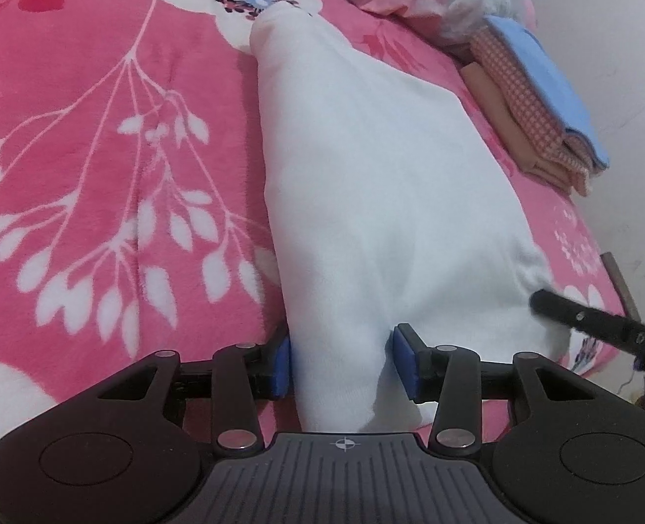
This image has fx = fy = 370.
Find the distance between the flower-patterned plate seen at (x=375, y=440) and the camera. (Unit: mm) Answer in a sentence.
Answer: This photo doesn't show any flower-patterned plate.
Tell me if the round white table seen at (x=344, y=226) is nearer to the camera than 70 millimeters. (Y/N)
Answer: I'd need a view that shows the round white table, and this one doesn't.
